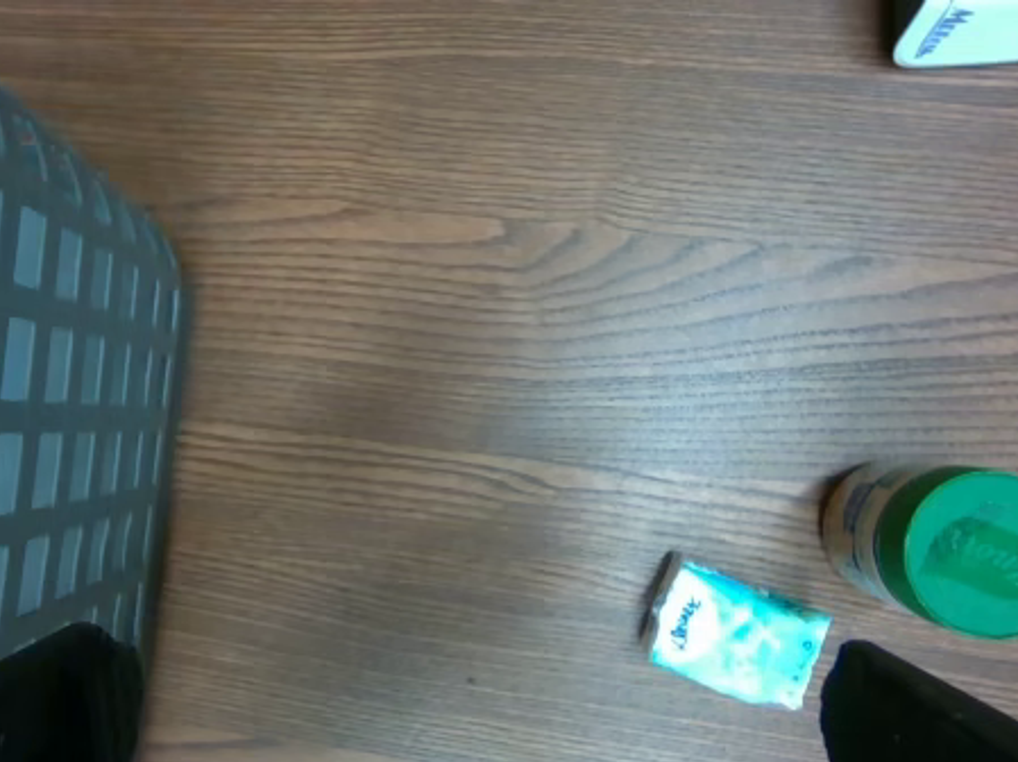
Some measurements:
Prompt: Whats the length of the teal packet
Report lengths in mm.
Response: 76 millimetres

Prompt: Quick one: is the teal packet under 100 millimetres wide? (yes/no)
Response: Yes

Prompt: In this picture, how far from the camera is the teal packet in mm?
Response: 343 millimetres

